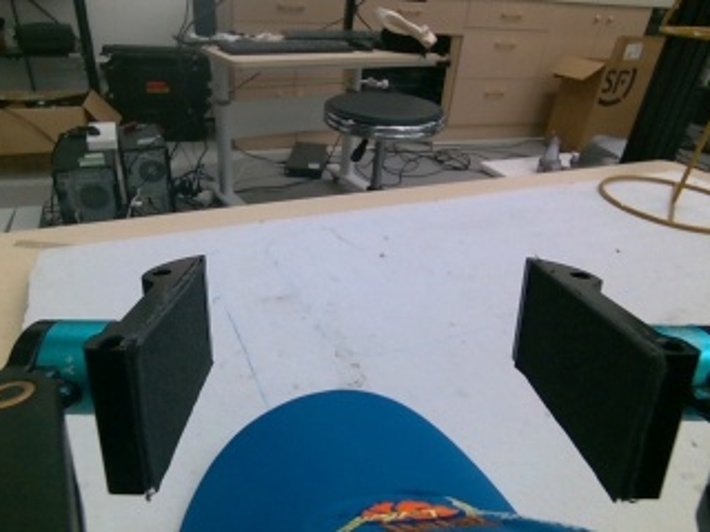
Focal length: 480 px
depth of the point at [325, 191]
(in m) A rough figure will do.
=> Around 2.2 meters.
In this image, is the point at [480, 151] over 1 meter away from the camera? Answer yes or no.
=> Yes.
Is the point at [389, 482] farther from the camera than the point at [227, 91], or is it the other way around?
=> The point at [227, 91].
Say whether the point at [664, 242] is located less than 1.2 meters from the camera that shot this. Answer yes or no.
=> Yes.
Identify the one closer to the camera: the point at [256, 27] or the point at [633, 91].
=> The point at [256, 27].
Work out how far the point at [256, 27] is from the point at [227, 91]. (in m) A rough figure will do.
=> Around 0.8 meters.
